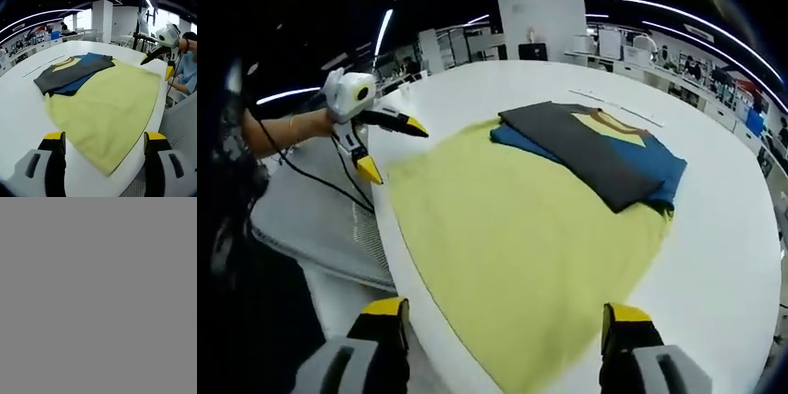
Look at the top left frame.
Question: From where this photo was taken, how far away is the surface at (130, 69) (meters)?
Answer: Somewhere near 0.32 m.

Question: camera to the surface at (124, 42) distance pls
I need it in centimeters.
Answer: About 242 cm from the camera.

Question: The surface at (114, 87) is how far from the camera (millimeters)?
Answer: About 237 mm from the camera.

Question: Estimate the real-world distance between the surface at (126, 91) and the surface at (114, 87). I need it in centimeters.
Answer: Looks like 3 cm.

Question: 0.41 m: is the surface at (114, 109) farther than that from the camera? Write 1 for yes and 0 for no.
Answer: 0

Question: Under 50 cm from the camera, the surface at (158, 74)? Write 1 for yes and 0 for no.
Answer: 1

